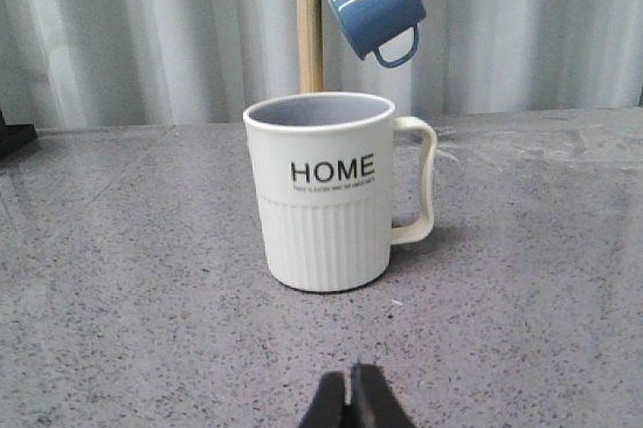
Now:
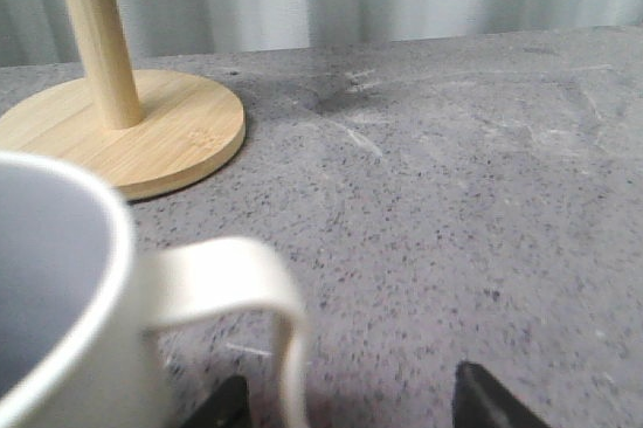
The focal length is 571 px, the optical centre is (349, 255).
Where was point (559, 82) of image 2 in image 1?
[567, 132]
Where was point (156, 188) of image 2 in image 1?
hidden
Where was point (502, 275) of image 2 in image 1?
[516, 198]
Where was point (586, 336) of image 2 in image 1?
[553, 215]
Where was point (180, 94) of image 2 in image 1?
hidden
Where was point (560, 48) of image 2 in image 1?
[572, 117]
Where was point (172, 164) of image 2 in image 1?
hidden
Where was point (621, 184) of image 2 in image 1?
[590, 171]
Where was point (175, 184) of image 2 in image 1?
hidden
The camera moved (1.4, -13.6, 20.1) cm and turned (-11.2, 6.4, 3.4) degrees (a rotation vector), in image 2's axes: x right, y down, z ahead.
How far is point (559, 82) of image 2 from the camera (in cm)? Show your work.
Same point in image 1: (567, 132)
Lens distortion: small
Corrected for the turn = (567, 132) rotated by (11.2, -6.4, -3.4) degrees = (497, 4)
Parallax in y = 4 - 82 = -78 px
Pixels from centre = 4 - 255 = -251 px
Depth = (focal length · move down - pixels from centre · move ahead) / parallax = (571 · (-13.6) - (-251) · 20.1) / (-78) = (-7765.6 - (-5045.1)) / (-78) = -2720.5 / (-78) = 34.9 cm
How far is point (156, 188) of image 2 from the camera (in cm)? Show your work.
Same point in image 1: hidden, so can't triangulate
Depth ≈ 25.1 cm
